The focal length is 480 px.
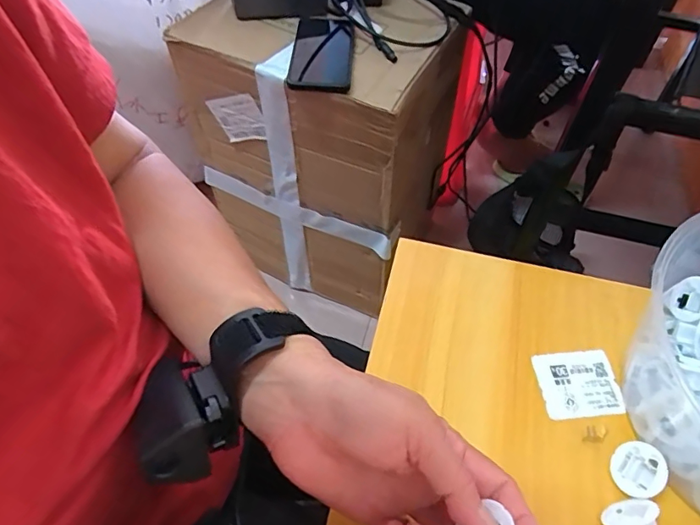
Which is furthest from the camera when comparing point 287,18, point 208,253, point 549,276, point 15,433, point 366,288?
point 366,288

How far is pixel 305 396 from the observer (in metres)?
0.235

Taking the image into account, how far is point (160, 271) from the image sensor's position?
29.7cm

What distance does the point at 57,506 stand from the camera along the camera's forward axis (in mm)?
241

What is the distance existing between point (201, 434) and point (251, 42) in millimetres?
597

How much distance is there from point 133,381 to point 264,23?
0.555m

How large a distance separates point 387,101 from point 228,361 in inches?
15.82

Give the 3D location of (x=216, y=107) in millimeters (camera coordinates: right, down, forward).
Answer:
(-187, -218, 703)

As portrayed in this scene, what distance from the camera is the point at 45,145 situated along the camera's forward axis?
24.8 cm

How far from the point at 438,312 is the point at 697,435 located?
18.5 cm

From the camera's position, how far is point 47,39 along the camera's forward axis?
247mm

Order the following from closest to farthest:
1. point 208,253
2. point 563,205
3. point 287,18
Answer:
point 208,253, point 287,18, point 563,205

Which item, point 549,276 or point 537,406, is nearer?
point 537,406

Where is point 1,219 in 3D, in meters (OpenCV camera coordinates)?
(-0.145, -0.018, 0.217)

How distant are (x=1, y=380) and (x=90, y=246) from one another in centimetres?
7.5

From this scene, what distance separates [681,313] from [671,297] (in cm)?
1.4

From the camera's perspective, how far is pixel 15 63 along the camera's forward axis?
227mm

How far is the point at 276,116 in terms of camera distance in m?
0.645

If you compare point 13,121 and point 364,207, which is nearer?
point 13,121

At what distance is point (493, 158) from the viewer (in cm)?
115.8

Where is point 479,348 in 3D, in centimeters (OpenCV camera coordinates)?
(9.9, 6.5, 35.9)

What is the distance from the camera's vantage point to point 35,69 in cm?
23.6

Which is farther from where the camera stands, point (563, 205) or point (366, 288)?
point (366, 288)
